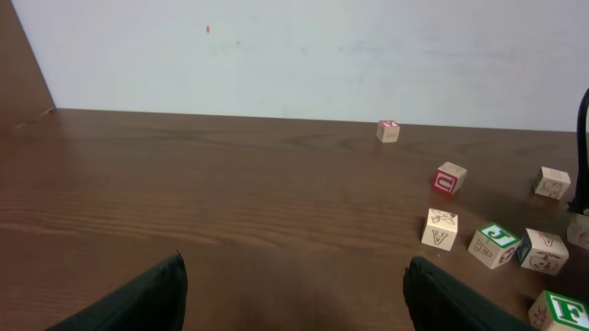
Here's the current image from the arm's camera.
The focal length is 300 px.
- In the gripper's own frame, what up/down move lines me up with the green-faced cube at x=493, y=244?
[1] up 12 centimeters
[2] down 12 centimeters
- [2]
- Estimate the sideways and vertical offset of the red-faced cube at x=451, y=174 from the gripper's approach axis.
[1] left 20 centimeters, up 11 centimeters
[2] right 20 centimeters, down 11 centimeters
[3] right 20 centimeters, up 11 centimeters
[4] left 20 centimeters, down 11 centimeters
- [2]
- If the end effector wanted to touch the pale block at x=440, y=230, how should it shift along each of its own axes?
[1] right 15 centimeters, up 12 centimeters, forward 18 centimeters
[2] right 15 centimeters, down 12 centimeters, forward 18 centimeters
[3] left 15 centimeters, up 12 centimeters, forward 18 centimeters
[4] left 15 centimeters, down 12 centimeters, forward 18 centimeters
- [2]
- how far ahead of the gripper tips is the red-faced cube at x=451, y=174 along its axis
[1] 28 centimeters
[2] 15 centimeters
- [1]
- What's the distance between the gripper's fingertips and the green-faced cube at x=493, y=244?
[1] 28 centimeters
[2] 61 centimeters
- [1]
